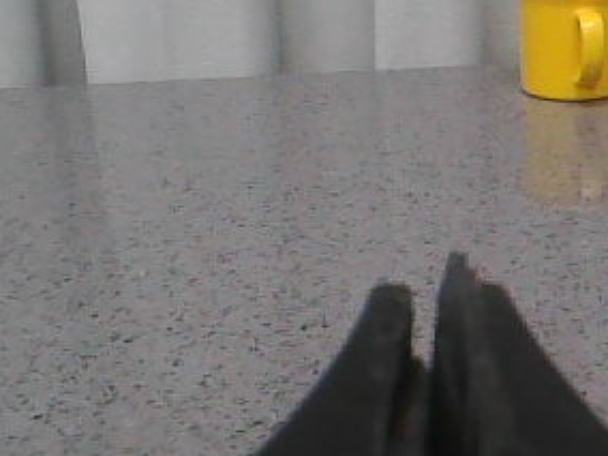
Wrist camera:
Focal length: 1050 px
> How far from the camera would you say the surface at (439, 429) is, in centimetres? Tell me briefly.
Somewhere near 11.1 cm.
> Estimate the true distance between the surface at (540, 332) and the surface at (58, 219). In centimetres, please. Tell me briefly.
Straight line: 24.8 cm.
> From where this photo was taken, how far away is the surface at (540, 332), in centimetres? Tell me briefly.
Looks like 35.2 cm.
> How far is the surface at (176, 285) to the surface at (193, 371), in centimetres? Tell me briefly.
About 7.1 cm.
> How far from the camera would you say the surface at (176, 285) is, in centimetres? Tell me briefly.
About 41.9 cm.
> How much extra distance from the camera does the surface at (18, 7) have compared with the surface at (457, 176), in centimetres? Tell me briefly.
Roughly 22.4 cm.
